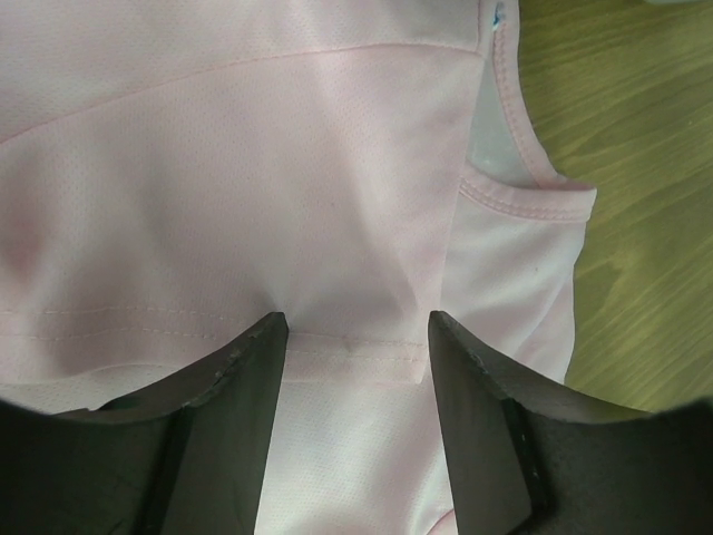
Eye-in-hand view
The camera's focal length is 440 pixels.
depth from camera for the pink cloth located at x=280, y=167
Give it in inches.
5.7 inches
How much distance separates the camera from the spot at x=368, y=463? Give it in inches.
6.8 inches
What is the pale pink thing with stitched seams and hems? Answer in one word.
Clothing
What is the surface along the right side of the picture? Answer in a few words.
A wood-grain surface
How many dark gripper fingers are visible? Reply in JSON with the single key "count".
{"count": 2}
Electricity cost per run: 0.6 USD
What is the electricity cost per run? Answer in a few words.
0.6 USD
